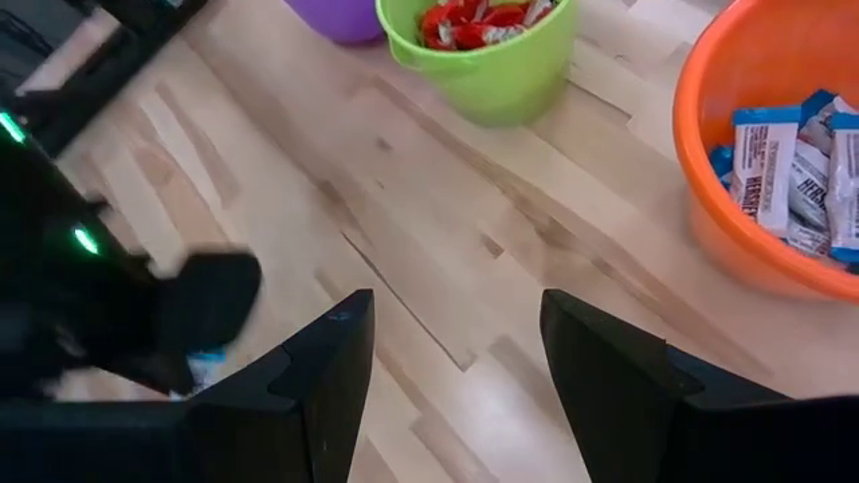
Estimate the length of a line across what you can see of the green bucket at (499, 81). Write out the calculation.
True span ~ 12.3 cm
Opposite edges: (399, 63), (568, 63)
Span in pixels = 568 - 399 = 169 px
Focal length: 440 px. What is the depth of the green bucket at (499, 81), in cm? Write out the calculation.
Depth = focal length * true span / span in pixels = 440 * 12.3 / 169 = 32.0 cm
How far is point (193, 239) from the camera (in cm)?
45.0
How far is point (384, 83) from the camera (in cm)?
42.9
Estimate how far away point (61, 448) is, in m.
0.035
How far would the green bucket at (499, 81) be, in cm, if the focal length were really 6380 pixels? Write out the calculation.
Depth = focal length * true span / span in pixels = 6380 * 12.3 / 169 = 464.3 cm
